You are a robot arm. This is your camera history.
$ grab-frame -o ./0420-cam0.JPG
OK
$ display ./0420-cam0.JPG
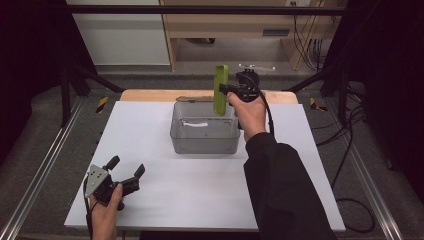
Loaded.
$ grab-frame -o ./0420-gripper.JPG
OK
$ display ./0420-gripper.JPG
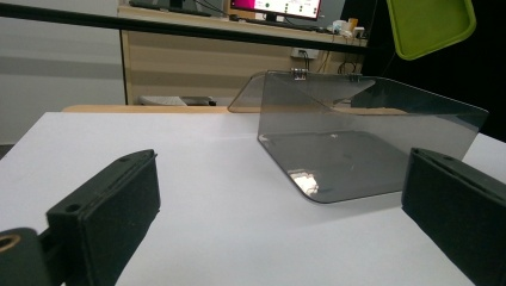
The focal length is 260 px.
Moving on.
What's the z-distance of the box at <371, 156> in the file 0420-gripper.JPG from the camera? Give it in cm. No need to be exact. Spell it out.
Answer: Twenty-five centimetres.
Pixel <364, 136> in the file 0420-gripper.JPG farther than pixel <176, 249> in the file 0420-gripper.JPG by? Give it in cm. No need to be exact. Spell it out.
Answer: Four centimetres.
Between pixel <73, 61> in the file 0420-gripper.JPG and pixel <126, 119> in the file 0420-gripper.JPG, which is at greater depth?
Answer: Pixel <73, 61> in the file 0420-gripper.JPG.
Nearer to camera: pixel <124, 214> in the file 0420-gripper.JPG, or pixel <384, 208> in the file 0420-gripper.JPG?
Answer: Pixel <124, 214> in the file 0420-gripper.JPG.
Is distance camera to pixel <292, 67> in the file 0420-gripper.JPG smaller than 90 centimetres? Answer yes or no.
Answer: No.
